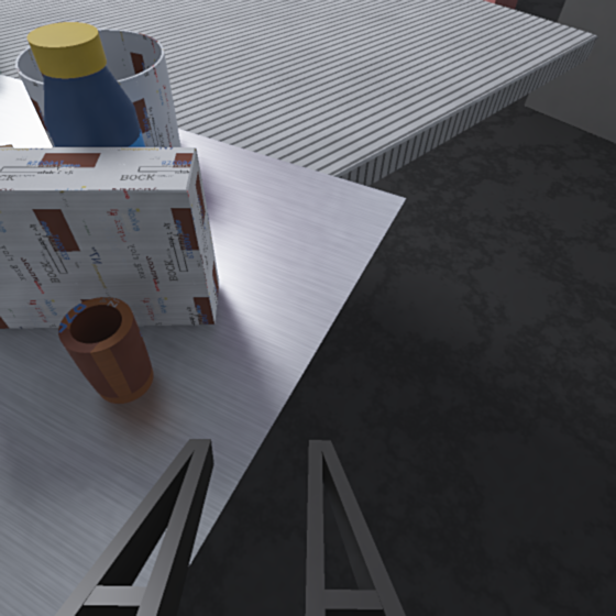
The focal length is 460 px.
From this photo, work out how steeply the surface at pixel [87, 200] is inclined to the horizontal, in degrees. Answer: 90
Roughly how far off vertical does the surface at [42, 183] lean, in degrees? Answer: 90
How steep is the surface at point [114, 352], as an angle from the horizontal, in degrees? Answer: 90
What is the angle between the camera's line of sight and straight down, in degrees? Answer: 40
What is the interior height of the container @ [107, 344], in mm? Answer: 38
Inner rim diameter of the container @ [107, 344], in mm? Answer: 21
